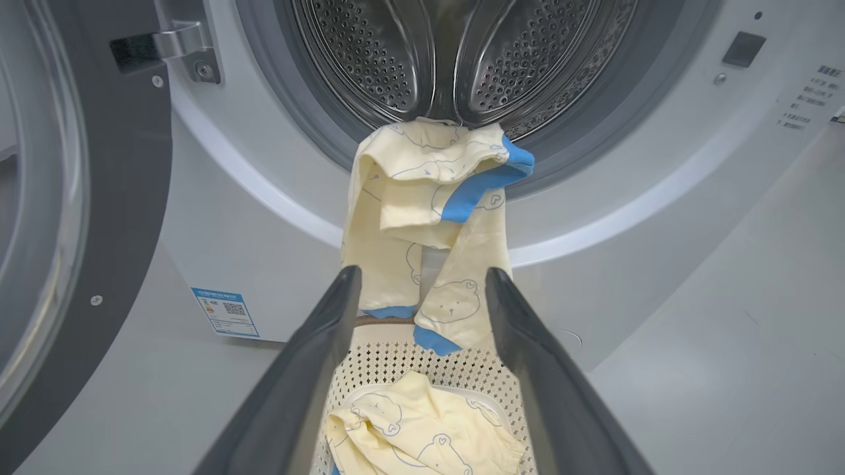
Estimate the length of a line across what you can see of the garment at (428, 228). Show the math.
Actual size ~ 22.9 cm
Opposite edges: (409, 317), (452, 123)
Apparent size = sqrt((452 - 409)**2 + (317 - 123)**2) = 199 px
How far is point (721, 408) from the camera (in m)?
0.516
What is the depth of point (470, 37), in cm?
27.9
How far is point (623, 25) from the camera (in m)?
0.258
